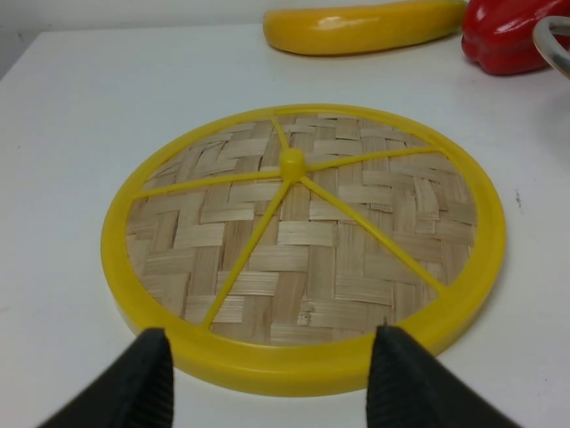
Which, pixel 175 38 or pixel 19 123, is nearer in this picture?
pixel 19 123

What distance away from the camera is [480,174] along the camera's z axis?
1.106 ft

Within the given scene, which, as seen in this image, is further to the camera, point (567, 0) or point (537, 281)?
point (567, 0)

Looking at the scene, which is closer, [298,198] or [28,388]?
[28,388]

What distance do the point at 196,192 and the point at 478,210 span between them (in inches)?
5.98

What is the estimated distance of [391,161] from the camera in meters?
0.339

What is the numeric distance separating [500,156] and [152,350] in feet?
1.053

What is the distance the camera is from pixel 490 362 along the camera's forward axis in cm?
26.6

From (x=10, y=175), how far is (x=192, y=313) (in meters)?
0.188

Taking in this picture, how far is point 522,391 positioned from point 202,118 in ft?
0.888

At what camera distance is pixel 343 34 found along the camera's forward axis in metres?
0.463

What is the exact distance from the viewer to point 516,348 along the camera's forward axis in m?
0.272

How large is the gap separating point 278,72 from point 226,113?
69 mm

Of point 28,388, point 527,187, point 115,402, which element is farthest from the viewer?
point 527,187

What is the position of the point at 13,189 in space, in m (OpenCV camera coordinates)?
(-0.172, -0.016, 0.367)

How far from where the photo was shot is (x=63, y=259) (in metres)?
0.320

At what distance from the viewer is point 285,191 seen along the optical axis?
12.39 inches

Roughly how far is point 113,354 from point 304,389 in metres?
0.092

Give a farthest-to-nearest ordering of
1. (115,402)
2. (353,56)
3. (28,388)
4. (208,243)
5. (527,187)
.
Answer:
1. (353,56)
2. (527,187)
3. (208,243)
4. (28,388)
5. (115,402)

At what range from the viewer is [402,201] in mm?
313

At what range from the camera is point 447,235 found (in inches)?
11.74

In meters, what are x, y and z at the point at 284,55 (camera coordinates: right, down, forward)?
(0.000, -0.131, 0.488)

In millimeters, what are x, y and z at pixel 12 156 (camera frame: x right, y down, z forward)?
(-185, -39, 393)
